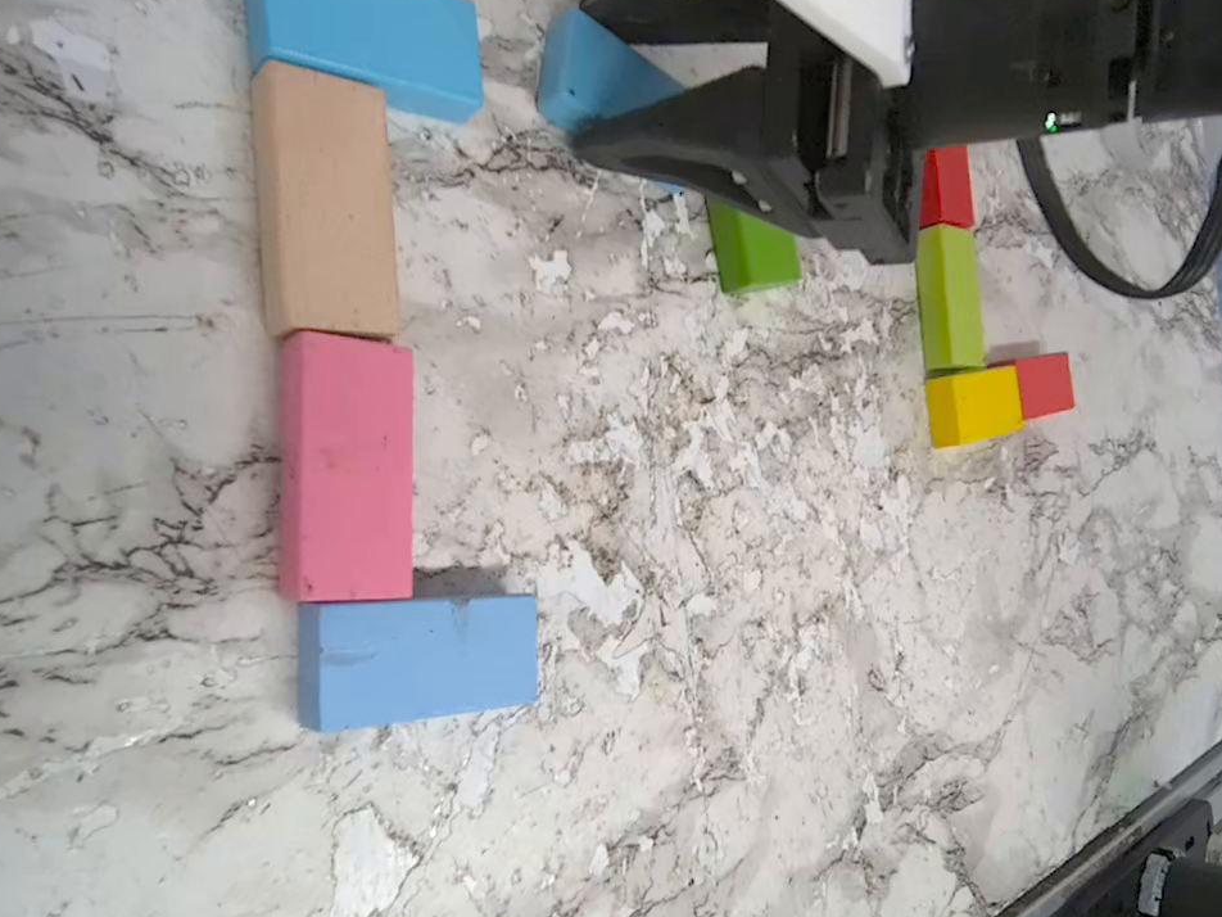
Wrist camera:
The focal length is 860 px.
<question>What's the depth of the blue block at 351,18 in this frame?</question>
<answer>22.0 cm</answer>
<question>how wide would u say the pink block at 343,382 is</question>
<answer>3.0 cm</answer>
<question>Teleop here, how wide is the tan block at 317,114 so I can set the jaws?</question>
<answer>3.2 cm</answer>
<question>Report the longest visible dimension of the pink block at 343,382.</question>
<answer>6.0 cm</answer>
<question>How long is the tan block at 317,114 physically?</question>
<answer>6.1 cm</answer>
<question>What is the depth value of the green block at 950,253?</question>
<answer>39.5 cm</answer>
